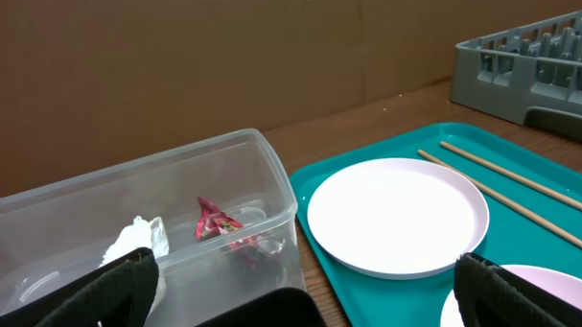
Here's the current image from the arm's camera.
[request] What planar move lines the claw up with the smaller white dish at column 571, row 289, no forward motion?
[reply] 17.2 cm to the right; 9.3 cm down
[request] From the tips of the fingers, how far forward along the approach axis is the smaller white dish at column 571, row 289?
[reply] Roughly 7.1 cm
